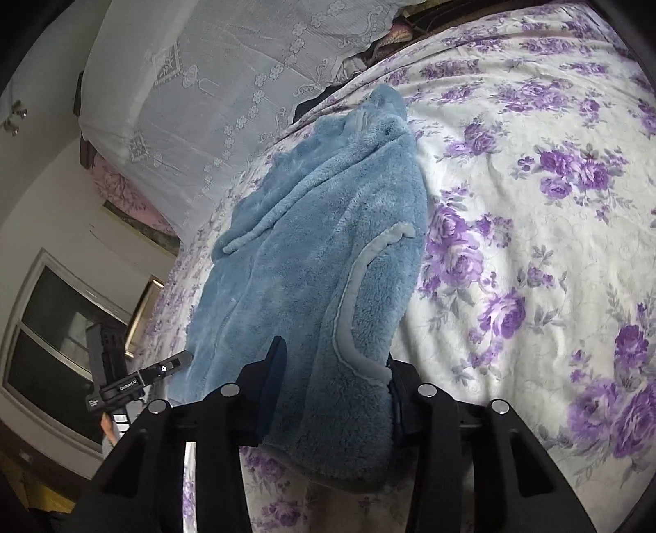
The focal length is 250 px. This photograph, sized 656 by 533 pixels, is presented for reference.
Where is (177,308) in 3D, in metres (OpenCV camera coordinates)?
(-0.334, 0.062, 0.480)

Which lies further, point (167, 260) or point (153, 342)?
point (167, 260)

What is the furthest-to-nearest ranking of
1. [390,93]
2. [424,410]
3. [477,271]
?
[390,93] → [477,271] → [424,410]

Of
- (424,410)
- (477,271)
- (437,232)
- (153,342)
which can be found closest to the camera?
(424,410)

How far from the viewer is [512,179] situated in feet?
0.322

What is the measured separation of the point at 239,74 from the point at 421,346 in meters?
0.884

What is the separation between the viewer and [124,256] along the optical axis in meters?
1.388

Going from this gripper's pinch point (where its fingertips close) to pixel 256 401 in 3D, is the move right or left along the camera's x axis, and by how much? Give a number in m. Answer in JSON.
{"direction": "left", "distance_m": 0.025}

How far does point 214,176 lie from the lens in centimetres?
91.7

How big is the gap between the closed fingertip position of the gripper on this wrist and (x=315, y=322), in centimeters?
1.7

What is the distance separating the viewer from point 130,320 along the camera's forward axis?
1.376 meters

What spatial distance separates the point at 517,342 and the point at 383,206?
10.0 cm

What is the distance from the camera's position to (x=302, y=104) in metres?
0.650

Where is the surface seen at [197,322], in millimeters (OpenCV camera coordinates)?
(-182, 58, 312)

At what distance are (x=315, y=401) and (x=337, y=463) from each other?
0.086 feet

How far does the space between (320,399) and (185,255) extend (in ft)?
3.781

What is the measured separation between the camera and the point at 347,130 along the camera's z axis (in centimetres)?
24.5

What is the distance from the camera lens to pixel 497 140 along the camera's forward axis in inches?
4.55

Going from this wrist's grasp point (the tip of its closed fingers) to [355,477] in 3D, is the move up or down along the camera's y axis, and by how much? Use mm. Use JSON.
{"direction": "down", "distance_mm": 31}

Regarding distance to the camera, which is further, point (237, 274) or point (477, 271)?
point (237, 274)

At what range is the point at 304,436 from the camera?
0.270 feet

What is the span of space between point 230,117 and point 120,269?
1449 millimetres

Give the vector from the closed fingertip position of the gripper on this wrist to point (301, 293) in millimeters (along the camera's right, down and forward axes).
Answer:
(-18, -28, 24)

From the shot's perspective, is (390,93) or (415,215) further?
(390,93)

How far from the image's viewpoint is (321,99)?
0.627m

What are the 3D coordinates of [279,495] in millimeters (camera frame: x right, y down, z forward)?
(-27, 114, 95)

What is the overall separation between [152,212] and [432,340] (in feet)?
6.168
